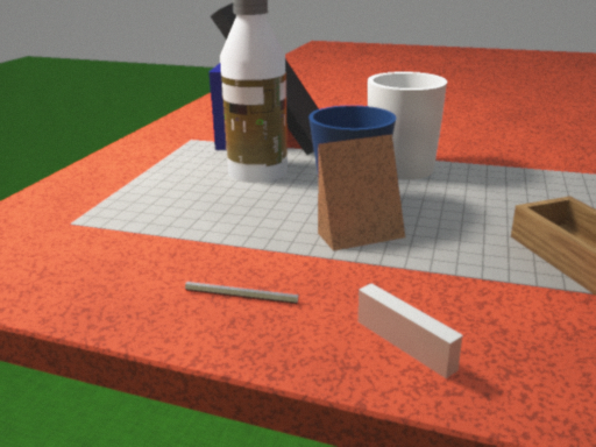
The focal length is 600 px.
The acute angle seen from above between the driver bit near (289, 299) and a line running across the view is 13 degrees.
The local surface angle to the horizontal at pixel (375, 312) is 90 degrees.
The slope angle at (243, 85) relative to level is 90 degrees.
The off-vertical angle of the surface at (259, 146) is 0 degrees.
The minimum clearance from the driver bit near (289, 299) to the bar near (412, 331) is 41 mm.
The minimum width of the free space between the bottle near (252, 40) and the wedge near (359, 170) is 118 mm.
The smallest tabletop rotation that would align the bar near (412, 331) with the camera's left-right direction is 51 degrees.
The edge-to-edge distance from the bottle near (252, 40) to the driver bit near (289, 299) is 185 mm.
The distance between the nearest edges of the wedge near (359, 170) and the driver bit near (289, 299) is 69 mm.
